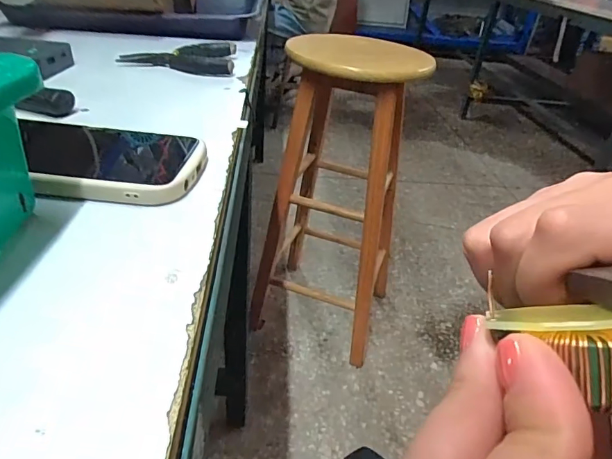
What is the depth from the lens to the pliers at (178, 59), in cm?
49.0
